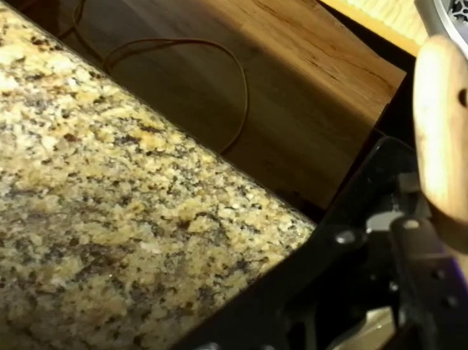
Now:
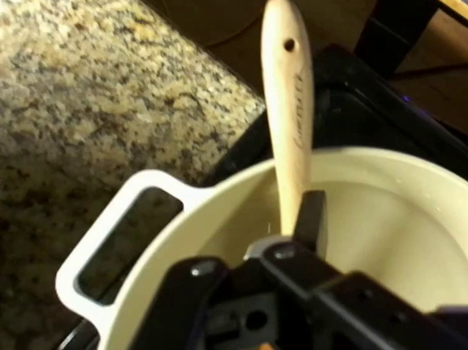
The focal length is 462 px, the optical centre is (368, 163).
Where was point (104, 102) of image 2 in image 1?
[96, 231]
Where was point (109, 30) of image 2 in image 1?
[108, 141]
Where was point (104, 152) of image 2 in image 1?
[92, 299]
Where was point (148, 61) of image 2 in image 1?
[156, 175]
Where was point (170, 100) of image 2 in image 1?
[184, 222]
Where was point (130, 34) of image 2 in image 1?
[134, 145]
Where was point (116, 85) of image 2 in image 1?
[114, 208]
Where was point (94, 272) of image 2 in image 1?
out of view
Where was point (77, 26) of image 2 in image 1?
[67, 137]
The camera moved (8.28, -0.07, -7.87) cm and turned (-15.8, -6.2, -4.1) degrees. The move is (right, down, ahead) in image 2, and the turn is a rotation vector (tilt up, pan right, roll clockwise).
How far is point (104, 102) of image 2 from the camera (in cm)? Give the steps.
Same point in image 1: (96, 231)
Lens distortion: small
Corrected for the turn = (96, 231) rotated by (15.8, 6.2, 4.1) degrees = (159, 86)
Shift in x = 159 - 104 = 55 px
Pixels from centre = 159 - 368 = -209 px
Depth = (focal length * move right - pixels from centre * move ahead) / shift = (462 * 8.28 - (-209) * (-7.87)) / 55 = (3825.36 - 1644.83) / 55 = 2180.53 / 55 = 39.6 cm
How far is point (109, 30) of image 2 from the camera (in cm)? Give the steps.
Same point in image 1: (108, 141)
Lens distortion: small
Corrected for the turn = (108, 141) rotated by (15.8, 6.2, 4.1) degrees = (165, -4)
Shift in x = 165 - 109 = 56 px
Pixels from centre = 165 - 368 = -203 px
Depth = (focal length * move right - pixels from centre * move ahead) / shift = (462 * 8.28 - (-203) * (-7.87)) / 56 = (3825.36 - 1597.61) / 56 = 2227.75 / 56 = 39.8 cm
